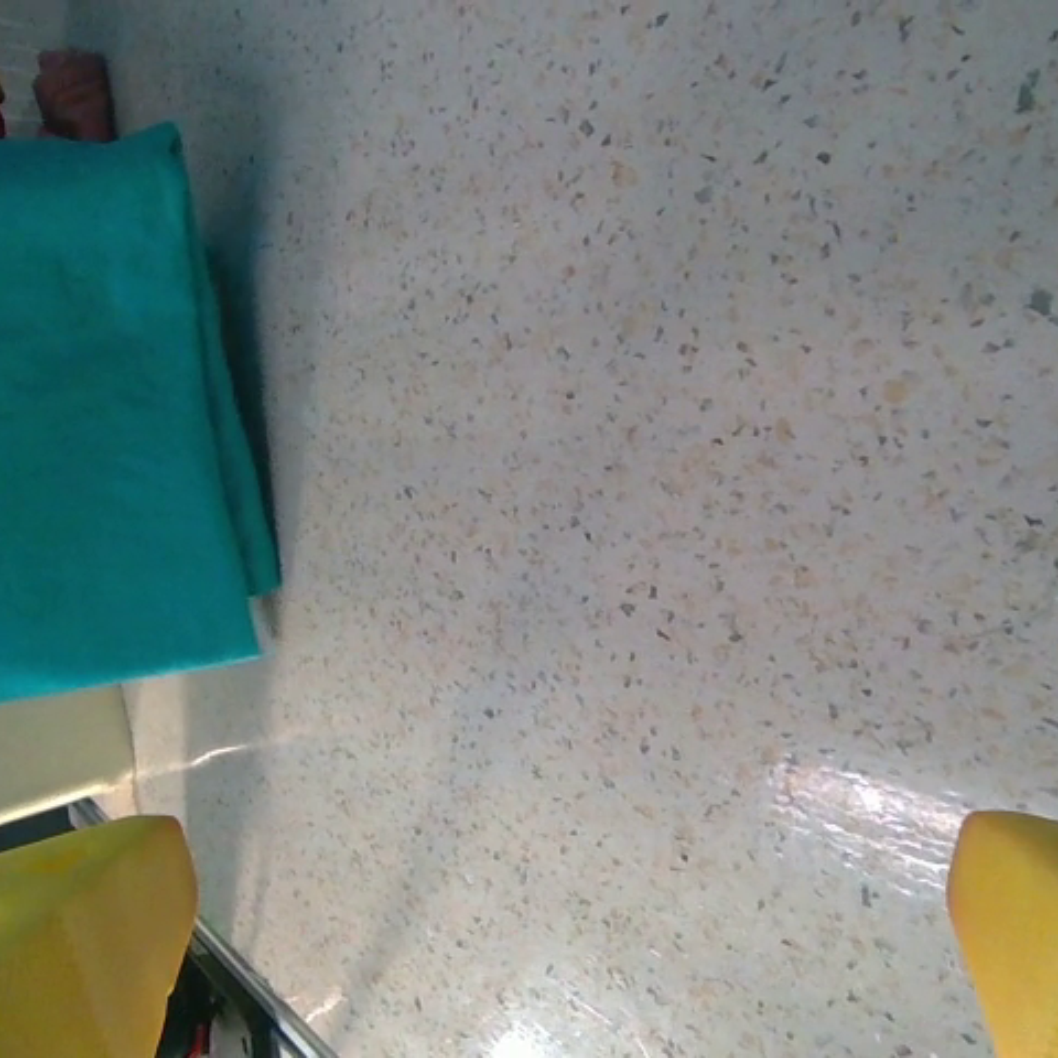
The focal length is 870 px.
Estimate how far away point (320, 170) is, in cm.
29.1
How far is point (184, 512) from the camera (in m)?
0.324
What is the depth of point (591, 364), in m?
0.209
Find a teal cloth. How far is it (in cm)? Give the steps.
Location: (60, 527)
Endpoints: (34, 142), (65, 688)
Size in pixels = sqrt((65 - 34)^2 + (688 - 142)^2) = 547 px
Real size: about 18.9 cm
Distance = focal length * real size / size in pixels = 870 * 18.9 / 547 = 30.1 cm
